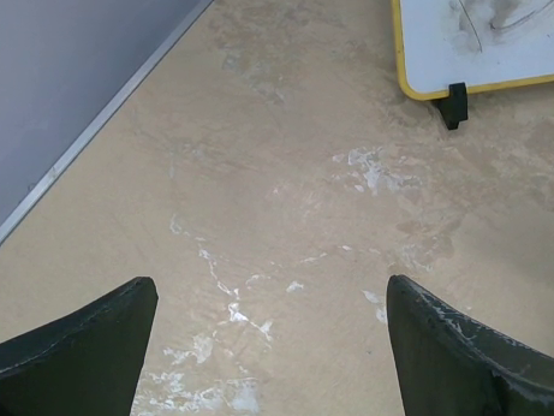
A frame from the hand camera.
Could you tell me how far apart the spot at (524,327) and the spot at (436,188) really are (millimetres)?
127 mm

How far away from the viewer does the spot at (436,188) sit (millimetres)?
387 mm

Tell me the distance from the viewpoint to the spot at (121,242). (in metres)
0.38 m

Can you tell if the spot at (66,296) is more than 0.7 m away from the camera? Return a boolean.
false

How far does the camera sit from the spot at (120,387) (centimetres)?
12 cm

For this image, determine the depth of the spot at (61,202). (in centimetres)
39 cm

